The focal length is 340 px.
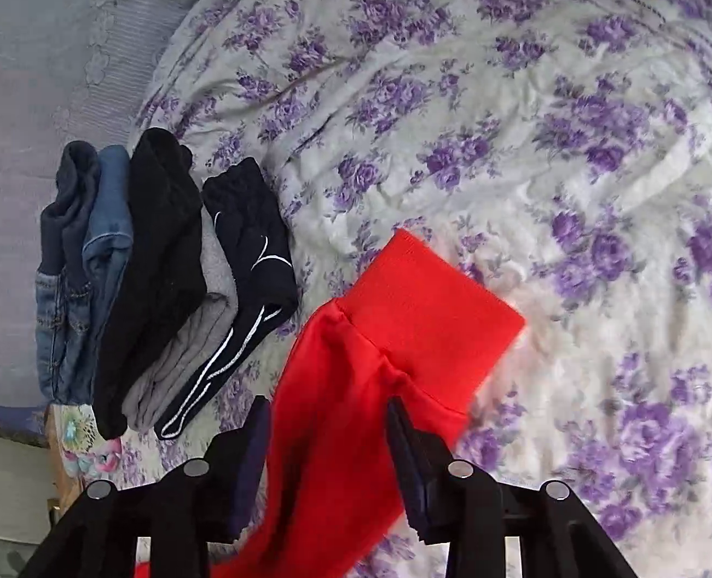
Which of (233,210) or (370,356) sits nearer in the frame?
(370,356)

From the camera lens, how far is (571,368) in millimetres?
115

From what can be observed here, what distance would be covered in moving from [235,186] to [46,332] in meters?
0.204

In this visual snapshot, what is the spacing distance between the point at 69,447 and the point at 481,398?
1.914ft

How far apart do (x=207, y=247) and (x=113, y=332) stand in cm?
9.3

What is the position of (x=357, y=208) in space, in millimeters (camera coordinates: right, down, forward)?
(1, -52, 214)

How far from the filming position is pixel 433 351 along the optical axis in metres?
0.141

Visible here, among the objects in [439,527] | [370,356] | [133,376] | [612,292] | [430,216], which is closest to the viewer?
[439,527]

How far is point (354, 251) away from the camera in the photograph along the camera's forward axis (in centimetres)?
20.4

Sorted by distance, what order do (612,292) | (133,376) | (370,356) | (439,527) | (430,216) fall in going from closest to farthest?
(439,527) < (612,292) < (370,356) < (430,216) < (133,376)

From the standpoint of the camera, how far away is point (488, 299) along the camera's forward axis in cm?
13.7

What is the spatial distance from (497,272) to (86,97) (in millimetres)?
554

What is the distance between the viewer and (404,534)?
0.134m

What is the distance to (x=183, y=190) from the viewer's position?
8.06 inches

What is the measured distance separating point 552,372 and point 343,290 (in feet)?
0.412

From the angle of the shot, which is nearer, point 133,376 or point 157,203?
point 157,203

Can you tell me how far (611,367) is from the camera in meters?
0.104

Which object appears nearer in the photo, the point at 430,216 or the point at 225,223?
the point at 430,216

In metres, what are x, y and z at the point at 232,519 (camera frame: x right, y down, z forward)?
(-0.026, 0.050, 0.057)

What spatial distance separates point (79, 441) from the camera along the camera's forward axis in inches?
13.69

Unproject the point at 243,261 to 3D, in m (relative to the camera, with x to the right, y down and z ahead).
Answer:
(-0.081, -0.021, 0.235)

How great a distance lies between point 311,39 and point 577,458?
1.228 feet

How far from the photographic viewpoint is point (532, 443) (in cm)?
11.6
